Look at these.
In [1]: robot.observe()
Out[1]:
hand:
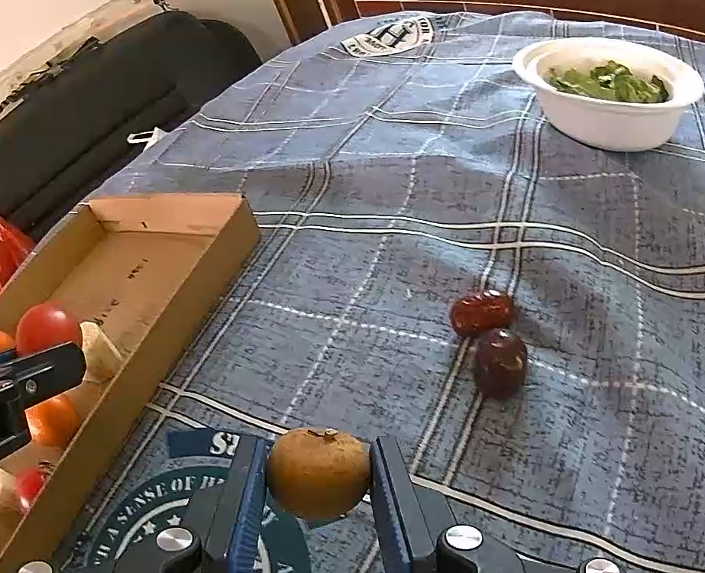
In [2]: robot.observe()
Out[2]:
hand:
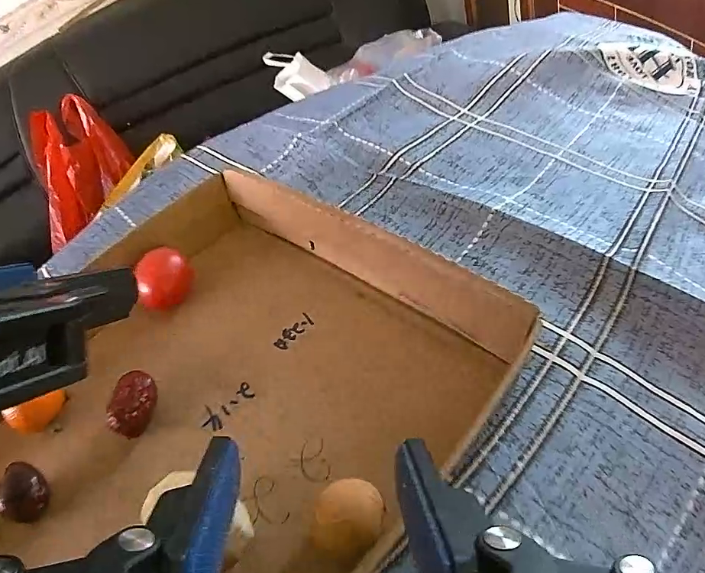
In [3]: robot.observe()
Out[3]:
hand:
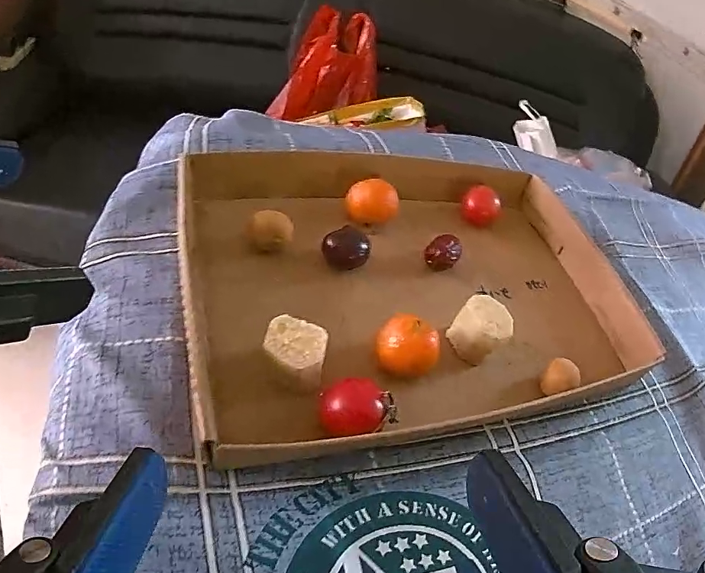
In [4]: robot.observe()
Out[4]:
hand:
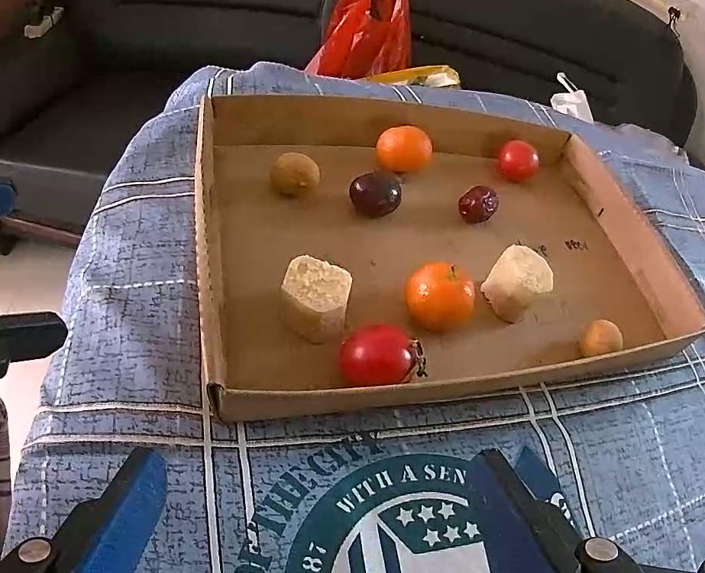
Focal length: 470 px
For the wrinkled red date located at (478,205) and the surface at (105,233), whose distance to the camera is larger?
wrinkled red date located at (478,205)
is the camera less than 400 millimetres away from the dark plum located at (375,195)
yep
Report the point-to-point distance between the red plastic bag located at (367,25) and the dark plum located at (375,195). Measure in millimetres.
883
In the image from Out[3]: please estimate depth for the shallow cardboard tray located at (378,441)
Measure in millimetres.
200
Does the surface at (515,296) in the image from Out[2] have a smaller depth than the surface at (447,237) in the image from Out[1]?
yep
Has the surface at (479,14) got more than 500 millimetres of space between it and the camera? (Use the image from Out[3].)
yep
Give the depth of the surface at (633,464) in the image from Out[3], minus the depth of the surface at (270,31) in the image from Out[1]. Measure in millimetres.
-1238
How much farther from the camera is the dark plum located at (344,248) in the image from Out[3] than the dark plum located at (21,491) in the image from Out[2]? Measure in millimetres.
134
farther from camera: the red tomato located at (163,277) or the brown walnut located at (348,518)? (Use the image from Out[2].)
red tomato
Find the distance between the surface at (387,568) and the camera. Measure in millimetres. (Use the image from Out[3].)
184
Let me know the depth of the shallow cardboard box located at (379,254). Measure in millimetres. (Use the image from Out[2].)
218
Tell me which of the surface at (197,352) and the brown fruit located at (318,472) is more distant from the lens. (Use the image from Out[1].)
surface at (197,352)
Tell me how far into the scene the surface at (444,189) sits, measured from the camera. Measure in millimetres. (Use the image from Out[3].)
380
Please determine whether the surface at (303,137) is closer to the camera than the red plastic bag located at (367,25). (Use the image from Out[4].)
yep
